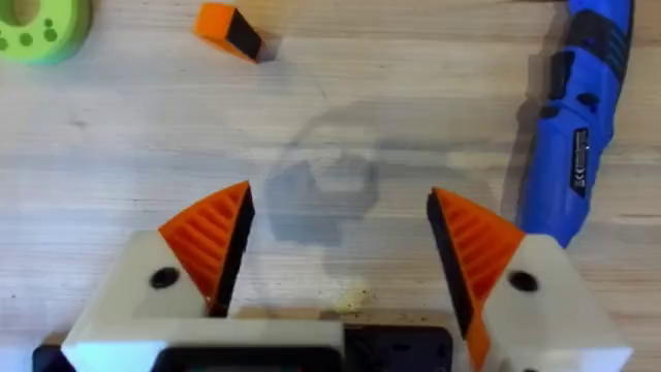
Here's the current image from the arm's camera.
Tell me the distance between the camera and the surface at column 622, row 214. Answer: 0.327 m
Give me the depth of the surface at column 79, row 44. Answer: 0.301 m
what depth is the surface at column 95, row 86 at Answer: 0.308 m
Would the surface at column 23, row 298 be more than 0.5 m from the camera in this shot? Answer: Nope
